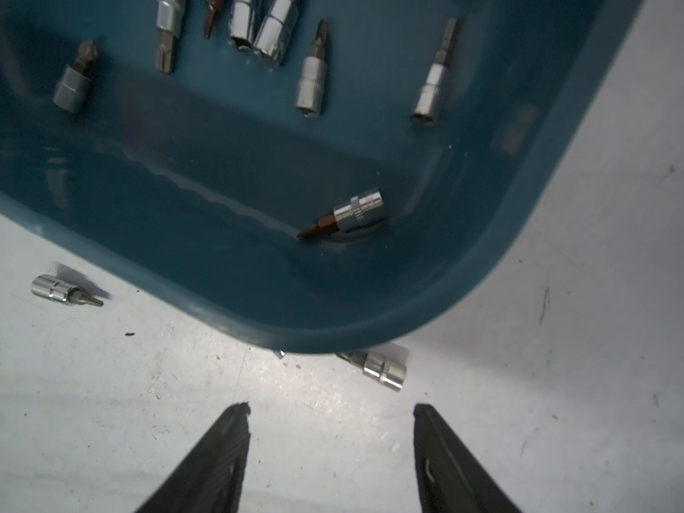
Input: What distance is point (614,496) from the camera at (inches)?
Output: 5 in.
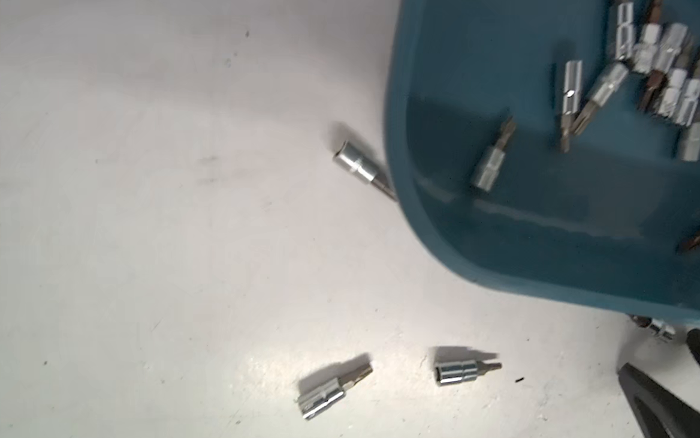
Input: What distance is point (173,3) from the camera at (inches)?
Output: 6 in.
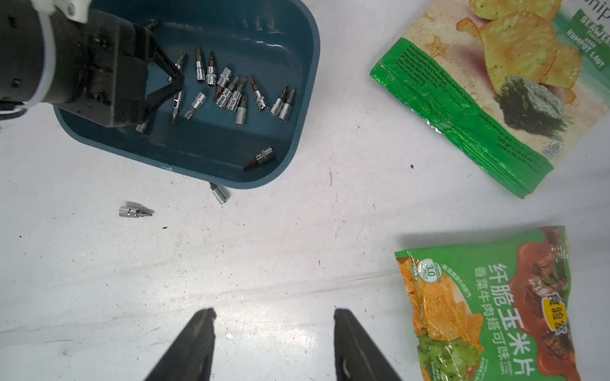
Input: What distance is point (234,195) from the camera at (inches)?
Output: 11 in.
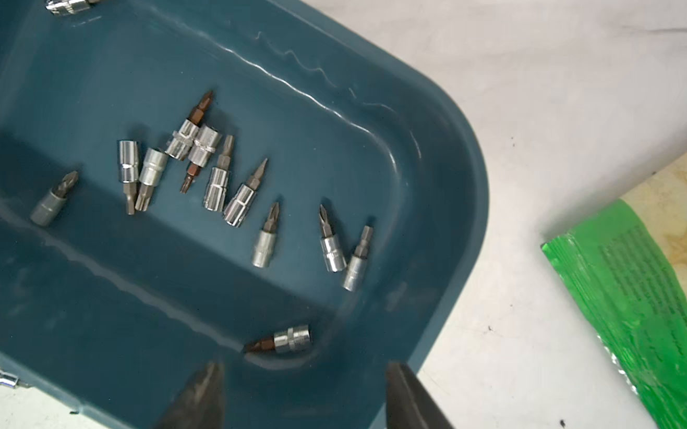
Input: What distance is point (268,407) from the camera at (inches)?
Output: 7 in.
